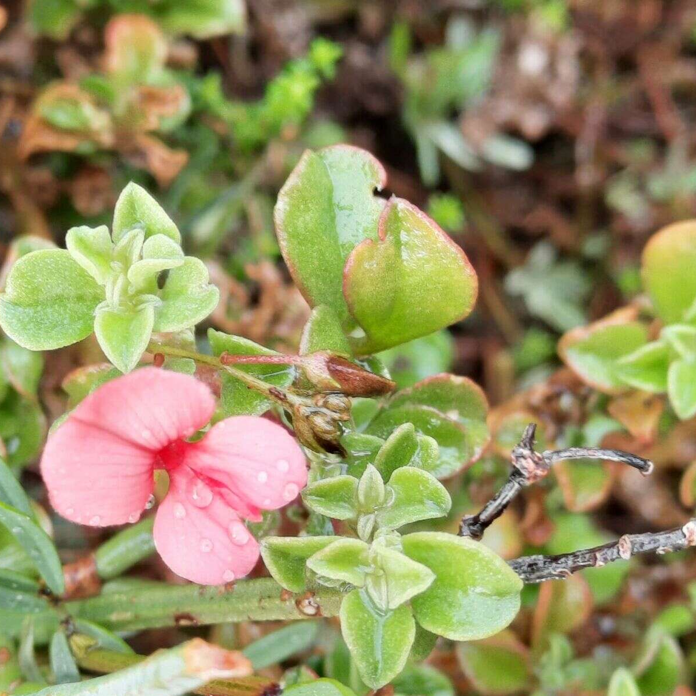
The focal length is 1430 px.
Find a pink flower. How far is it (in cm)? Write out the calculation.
Location: (196, 471)
Edges: (54, 431), (284, 504)
Span in the image = sqrt((284 - 54)**2 + (504 - 431)**2) = 241 px
Actual span ~ 1.6 cm
Distance from the camera = focal length * actual span / span in the image = 1430 * 1.6 / 241 = 9.5 cm
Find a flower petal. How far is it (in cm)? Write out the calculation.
Location: (119, 444)
Edges: (55, 509), (187, 377)
Span in the image = sqrt((187 - 55)**2 + (509 - 377)**2) = 187 px
Actual span ~ 1.2 cm
Distance from the camera = focal length * actual span / span in the image = 1430 * 1.2 / 187 = 9.2 cm
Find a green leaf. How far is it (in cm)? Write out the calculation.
Location: (326, 219)
Edges: (313, 350), (343, 145)
Span in the image = sqrt((343 - 313)**2 + (350 - 145)**2) = 207 px
Actual span ~ 1.6 cm
Distance from the camera = focal length * actual span / span in the image = 1430 * 1.6 / 207 = 11.1 cm
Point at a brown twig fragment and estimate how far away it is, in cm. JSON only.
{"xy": [681, 534], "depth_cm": 10.2}
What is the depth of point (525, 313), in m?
0.173
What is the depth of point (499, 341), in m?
0.171
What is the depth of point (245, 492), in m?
0.098
